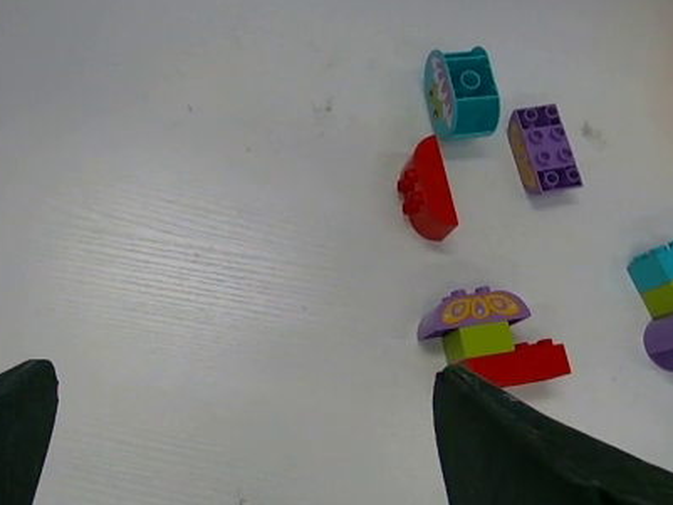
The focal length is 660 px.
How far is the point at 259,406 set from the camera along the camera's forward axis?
393 mm

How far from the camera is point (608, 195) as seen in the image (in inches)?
19.14

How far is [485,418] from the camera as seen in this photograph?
0.114m

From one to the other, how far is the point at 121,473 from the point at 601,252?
34.8 cm

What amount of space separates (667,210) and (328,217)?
244 millimetres

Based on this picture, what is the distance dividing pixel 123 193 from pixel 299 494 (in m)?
0.220

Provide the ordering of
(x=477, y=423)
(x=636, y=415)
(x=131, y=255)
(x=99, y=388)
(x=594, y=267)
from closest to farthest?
1. (x=477, y=423)
2. (x=99, y=388)
3. (x=131, y=255)
4. (x=636, y=415)
5. (x=594, y=267)

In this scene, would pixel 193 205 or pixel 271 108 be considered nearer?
pixel 193 205

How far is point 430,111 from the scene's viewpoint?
474mm

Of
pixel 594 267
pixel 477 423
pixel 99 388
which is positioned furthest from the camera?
pixel 594 267

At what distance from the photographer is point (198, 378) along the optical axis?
1.284 ft

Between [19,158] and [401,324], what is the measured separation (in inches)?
10.71

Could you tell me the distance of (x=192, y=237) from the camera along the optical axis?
1.373ft

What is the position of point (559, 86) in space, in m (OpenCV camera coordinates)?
(0.161, -0.120, 0.508)

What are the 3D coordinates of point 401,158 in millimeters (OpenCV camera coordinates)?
(44, -64, 465)

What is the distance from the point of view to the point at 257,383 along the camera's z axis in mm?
397

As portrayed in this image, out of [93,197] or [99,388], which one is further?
[93,197]

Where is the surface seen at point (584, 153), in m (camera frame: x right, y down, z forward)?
(0.175, -0.069, 0.494)

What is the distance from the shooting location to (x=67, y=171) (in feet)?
1.369

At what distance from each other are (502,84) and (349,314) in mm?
210

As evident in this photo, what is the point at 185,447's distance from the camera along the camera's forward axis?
37.7cm

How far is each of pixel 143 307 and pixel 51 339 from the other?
0.194 ft

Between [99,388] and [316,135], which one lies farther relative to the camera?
[316,135]
